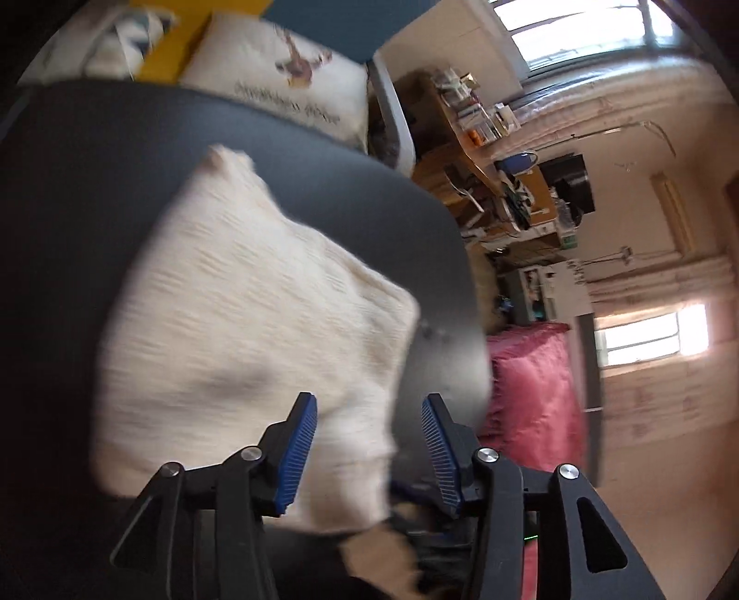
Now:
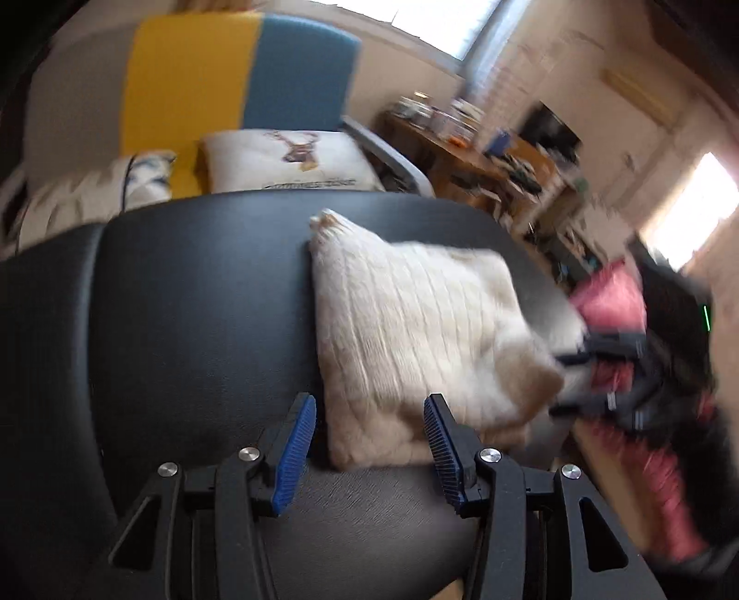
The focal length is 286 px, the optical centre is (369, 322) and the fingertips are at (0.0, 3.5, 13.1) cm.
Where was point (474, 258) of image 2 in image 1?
[379, 287]
